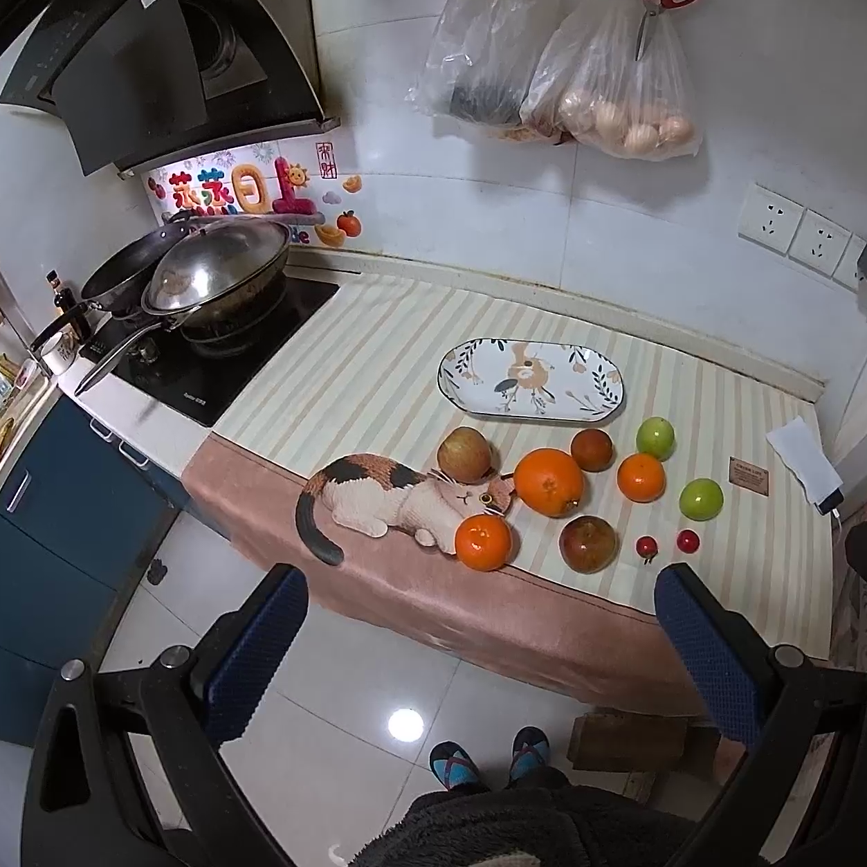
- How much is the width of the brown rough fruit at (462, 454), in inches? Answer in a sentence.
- To fit around the brown rough fruit at (462, 454), the fingers should spread 2.7 inches.
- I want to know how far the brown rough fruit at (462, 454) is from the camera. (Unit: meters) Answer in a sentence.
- Measured from the camera, the brown rough fruit at (462, 454) is 0.512 meters away.
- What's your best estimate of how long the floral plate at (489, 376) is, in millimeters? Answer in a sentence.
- The longest visible dimension of the floral plate at (489, 376) is 282 millimeters.
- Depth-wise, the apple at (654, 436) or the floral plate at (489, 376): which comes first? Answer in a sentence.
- Of the apple at (654, 436) and the floral plate at (489, 376), the camera is closer to the apple.
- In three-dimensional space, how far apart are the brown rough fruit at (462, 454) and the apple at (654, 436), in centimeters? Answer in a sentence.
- A straight line from the brown rough fruit at (462, 454) to the apple at (654, 436) would be 25.7 centimeters long.
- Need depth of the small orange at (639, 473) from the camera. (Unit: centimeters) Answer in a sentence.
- The z-distance from the camera to the small orange at (639, 473) is 50.5 centimeters.
